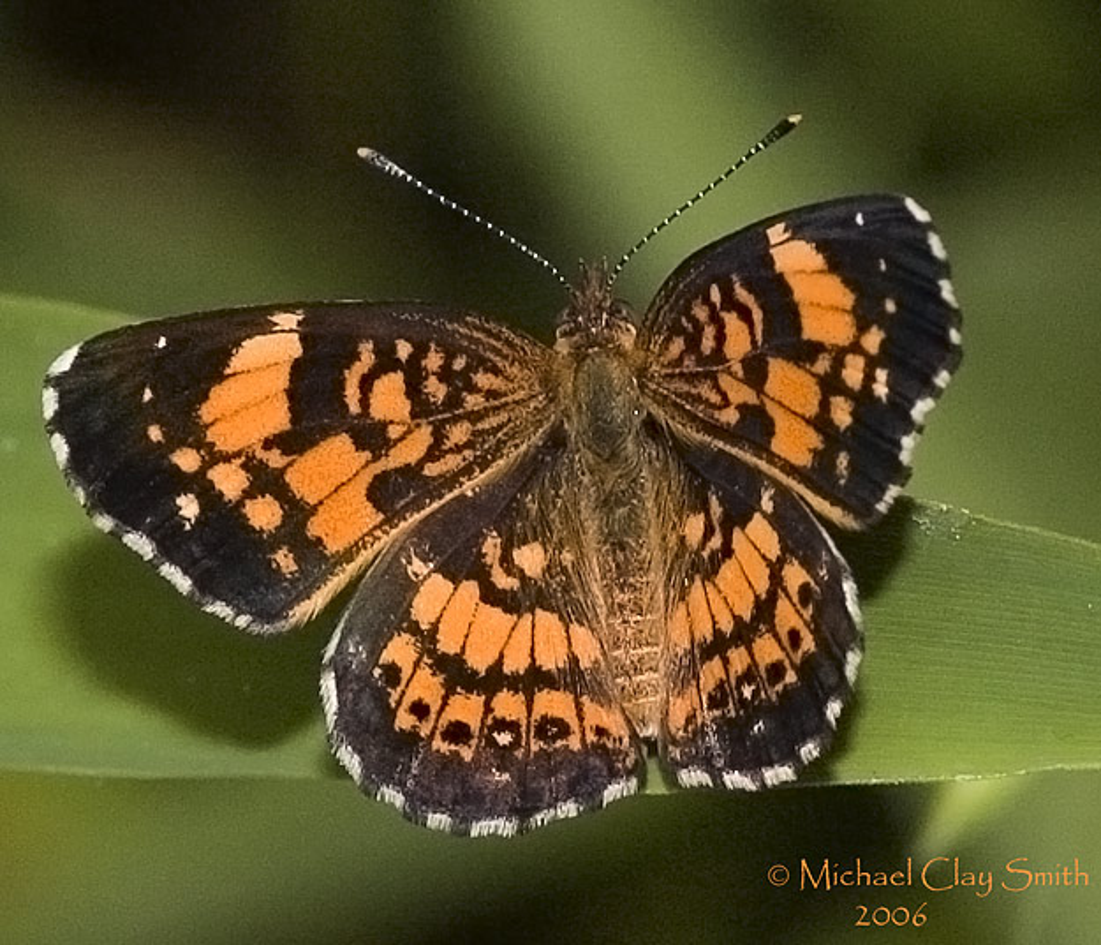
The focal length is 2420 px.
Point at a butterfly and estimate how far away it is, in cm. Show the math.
Pixel: (543, 506)
Edges: (106, 528), (902, 478)
Size in the image = sqrt((902 - 106)^2 + (528 - 478)^2) = 798 px
True size: about 3.5 cm
Distance from the camera = focal length * true size / size in the image = 2420 * 3.5 / 798 = 10.6 cm
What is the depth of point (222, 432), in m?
0.107
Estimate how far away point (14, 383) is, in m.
0.116
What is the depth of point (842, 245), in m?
0.106
